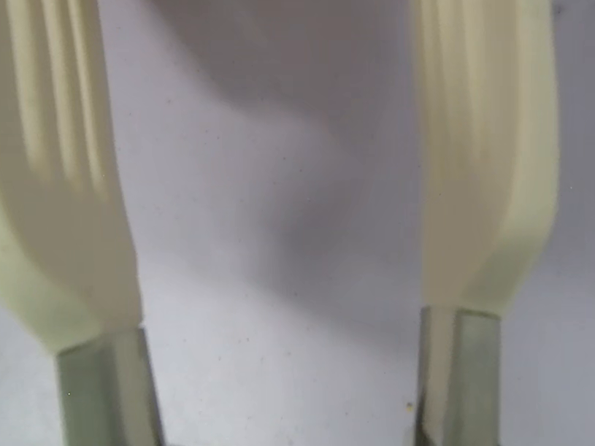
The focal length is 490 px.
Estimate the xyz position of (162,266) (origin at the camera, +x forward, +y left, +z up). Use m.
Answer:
(0.129, 0.035, -0.010)

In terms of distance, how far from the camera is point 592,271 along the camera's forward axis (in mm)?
134

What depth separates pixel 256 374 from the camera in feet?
0.45

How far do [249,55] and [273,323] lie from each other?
6.5cm

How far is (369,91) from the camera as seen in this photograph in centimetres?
12.1

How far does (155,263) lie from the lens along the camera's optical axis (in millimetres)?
129

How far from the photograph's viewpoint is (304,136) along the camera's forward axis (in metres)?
0.12

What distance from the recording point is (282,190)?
0.13 metres

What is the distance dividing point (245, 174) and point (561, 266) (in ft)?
0.29

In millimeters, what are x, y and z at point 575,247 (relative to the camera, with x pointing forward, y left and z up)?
(132, -75, -6)

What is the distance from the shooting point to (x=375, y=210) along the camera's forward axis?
0.419 ft

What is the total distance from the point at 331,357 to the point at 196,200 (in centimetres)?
5.3

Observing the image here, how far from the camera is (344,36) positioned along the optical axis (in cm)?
11.7

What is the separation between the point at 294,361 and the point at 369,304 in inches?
0.96

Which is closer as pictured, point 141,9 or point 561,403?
point 141,9

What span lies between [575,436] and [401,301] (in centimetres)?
6.3

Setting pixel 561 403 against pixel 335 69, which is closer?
pixel 335 69

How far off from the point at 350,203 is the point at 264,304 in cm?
3.3

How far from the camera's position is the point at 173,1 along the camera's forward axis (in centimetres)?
11.4

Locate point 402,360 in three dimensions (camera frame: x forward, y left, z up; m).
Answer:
(0.137, -0.028, -0.034)
